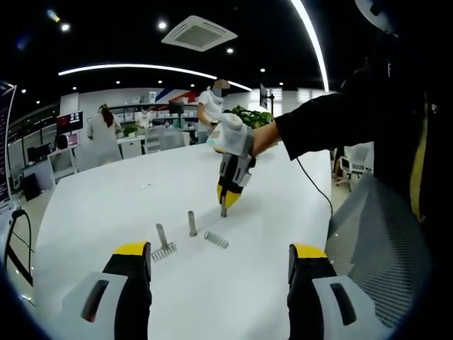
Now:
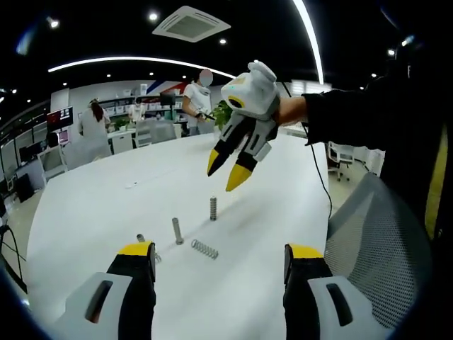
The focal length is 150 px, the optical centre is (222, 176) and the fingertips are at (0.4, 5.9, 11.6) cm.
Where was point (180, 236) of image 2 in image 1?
[194, 228]
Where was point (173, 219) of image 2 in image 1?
[188, 212]
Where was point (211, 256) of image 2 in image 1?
[222, 246]
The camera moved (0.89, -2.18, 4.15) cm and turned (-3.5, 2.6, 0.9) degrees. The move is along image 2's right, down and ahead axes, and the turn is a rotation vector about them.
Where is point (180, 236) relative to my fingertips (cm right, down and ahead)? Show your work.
Match in image 1: (194, 228)
Lens distortion: too large to triangulate
Depth by eye ≈ 25.5 cm
Right of the camera ≈ -7.9 cm
Down from the camera ≈ 11.2 cm
From the fingertips = (right, down, depth) - fingertips = (-7.9, 11.2, 25.5) - (0.4, 5.9, 11.6) = (-8.3, 5.3, 13.9) cm
Between the fingers? no
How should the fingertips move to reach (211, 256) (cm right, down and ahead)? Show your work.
Match in image 1: (222, 246)
Lens distortion: too large to triangulate
Depth by eye ≈ 23.8 cm
Right of the camera ≈ -2.0 cm
Down from the camera ≈ 14.2 cm
From the fingertips = (right, down, depth) - fingertips = (-2.0, 14.2, 23.8) - (0.4, 5.9, 11.6) = (-2.4, 8.3, 12.2) cm
Between the fingers? no
